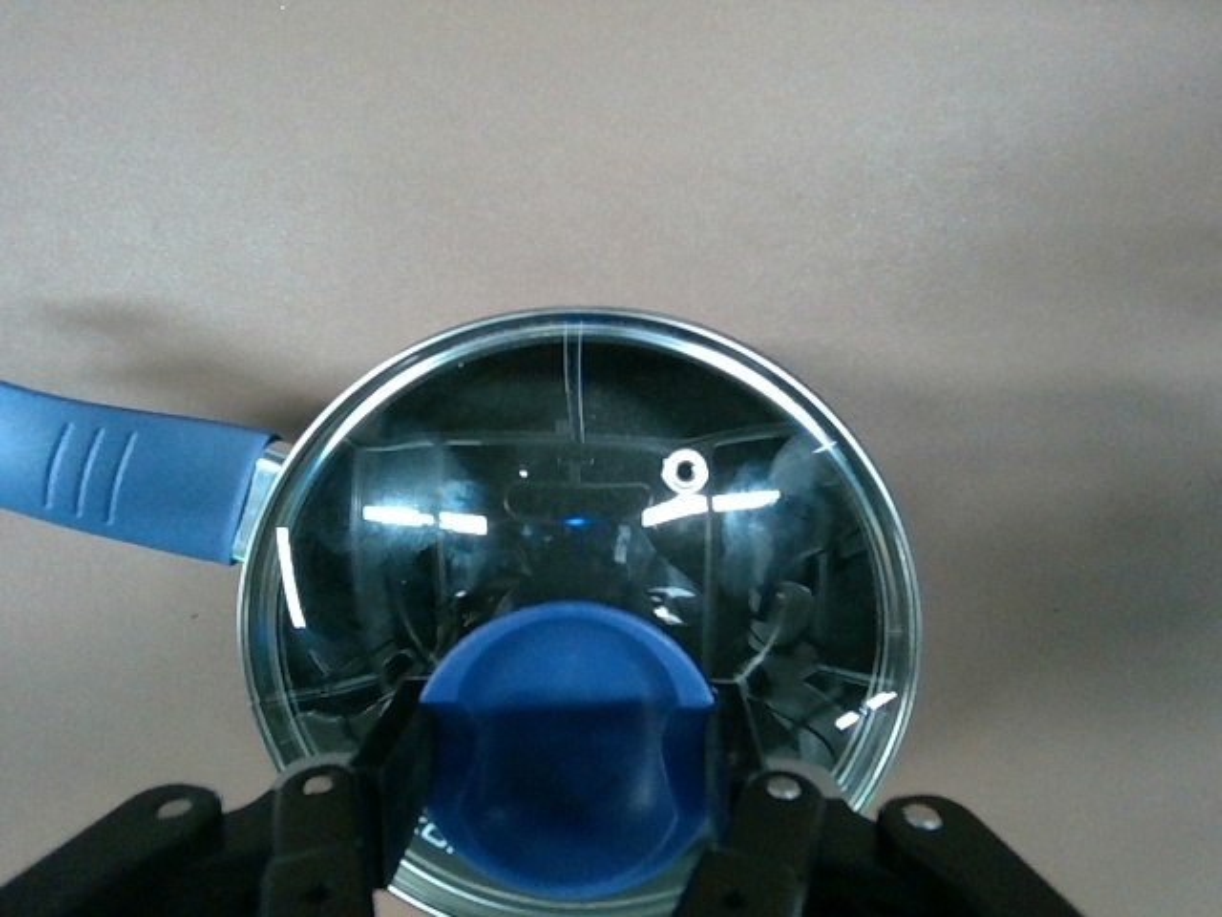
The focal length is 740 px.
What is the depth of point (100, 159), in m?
0.25
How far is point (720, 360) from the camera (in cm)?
17.3
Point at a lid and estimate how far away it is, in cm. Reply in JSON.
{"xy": [625, 463], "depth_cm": 18.4}
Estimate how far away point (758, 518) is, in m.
0.19
